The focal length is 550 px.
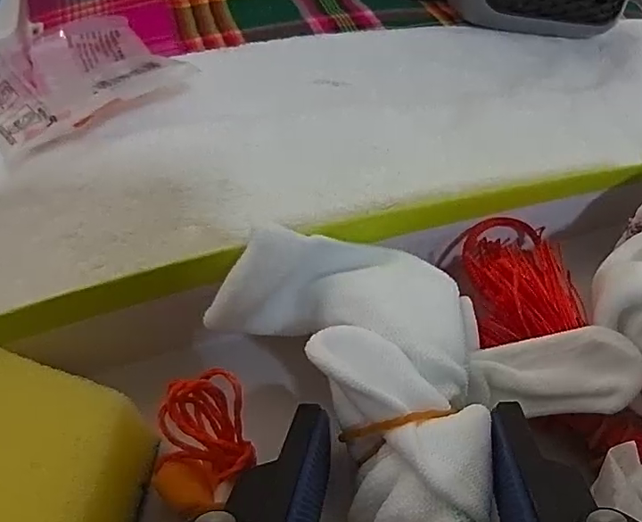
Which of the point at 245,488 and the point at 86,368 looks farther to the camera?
the point at 86,368

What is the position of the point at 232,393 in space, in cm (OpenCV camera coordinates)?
(-1.9, 2.8, 11.4)

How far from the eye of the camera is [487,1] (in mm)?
261

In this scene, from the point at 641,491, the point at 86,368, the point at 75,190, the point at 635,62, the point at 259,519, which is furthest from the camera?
the point at 635,62

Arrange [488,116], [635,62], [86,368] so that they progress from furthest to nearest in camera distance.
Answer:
[635,62]
[488,116]
[86,368]

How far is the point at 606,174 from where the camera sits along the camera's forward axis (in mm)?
156

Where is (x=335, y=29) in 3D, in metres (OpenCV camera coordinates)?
(0.005, -0.122, 0.272)

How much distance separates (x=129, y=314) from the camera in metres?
0.12

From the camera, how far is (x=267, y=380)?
0.14m

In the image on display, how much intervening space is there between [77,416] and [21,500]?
2.2 centimetres

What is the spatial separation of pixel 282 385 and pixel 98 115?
13.4 cm

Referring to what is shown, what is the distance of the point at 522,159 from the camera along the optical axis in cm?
20.9

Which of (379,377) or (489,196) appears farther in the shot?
(489,196)

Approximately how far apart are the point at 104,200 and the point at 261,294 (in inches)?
3.48

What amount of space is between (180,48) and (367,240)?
171 millimetres

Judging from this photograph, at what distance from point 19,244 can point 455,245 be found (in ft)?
0.46

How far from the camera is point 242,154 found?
20.0 centimetres

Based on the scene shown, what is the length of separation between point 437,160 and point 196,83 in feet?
0.35

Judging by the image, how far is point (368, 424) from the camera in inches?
4.24

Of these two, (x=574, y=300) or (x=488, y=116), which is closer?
(x=574, y=300)

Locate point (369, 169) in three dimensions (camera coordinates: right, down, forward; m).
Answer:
(0.017, -0.033, 0.200)

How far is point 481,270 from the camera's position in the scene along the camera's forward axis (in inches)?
5.70

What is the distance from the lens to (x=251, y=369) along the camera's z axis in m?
0.14
